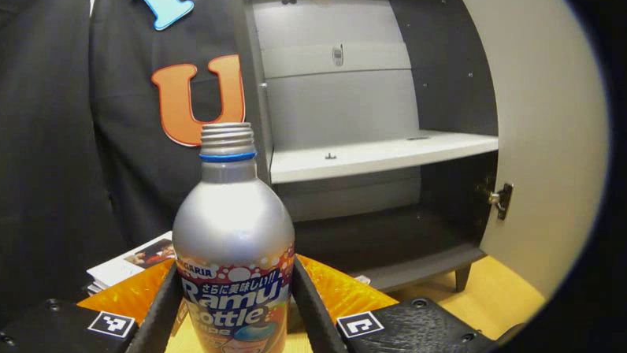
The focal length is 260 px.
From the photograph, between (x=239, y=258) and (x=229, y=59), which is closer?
(x=239, y=258)

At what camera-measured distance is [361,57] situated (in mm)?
488

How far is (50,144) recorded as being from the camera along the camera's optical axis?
0.403m

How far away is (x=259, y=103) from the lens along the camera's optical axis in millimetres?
243

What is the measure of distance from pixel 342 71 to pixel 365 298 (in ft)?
1.628

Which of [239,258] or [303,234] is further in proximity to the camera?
[303,234]

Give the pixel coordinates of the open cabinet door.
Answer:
(538, 99)

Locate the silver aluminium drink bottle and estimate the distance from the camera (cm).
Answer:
(232,257), 8.6 cm

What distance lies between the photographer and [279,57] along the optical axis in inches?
18.30

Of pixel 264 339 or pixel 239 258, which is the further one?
pixel 264 339

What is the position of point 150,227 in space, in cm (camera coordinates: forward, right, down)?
(70.1, -52.6, 21.2)

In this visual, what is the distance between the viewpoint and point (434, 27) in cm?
35.7

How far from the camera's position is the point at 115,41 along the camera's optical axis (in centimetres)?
53.8

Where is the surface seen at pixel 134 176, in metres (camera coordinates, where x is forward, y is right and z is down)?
(0.655, -0.563, 0.016)

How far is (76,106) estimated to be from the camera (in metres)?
0.483

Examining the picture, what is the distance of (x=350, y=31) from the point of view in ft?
1.552

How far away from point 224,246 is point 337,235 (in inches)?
15.74

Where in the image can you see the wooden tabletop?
(491, 296)

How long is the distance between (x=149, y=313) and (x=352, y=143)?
0.500m

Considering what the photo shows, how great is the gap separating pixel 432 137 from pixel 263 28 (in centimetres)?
41.9
